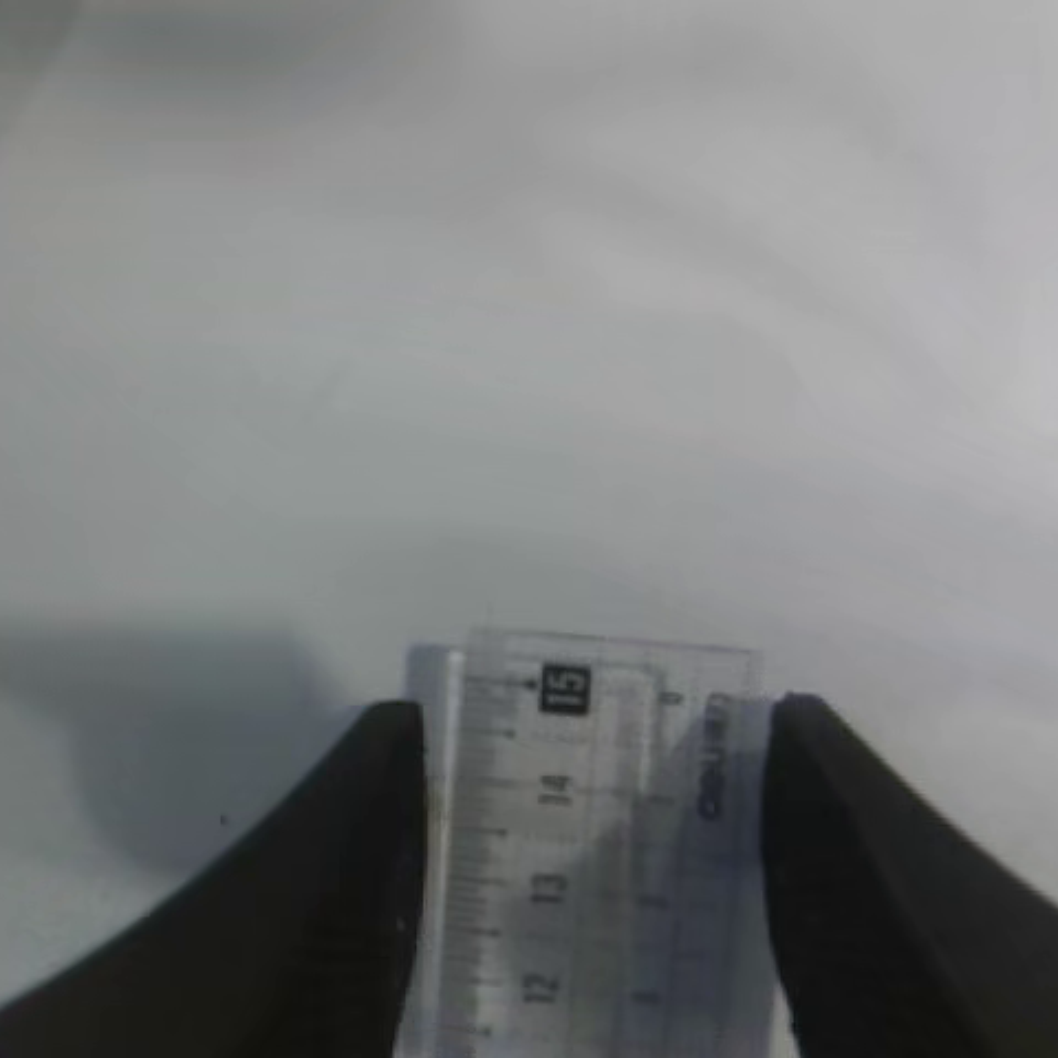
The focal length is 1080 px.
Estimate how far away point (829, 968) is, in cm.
9.4
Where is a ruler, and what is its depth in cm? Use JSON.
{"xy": [596, 924], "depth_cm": 10.9}
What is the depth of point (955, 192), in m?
0.12
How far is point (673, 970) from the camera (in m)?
0.11
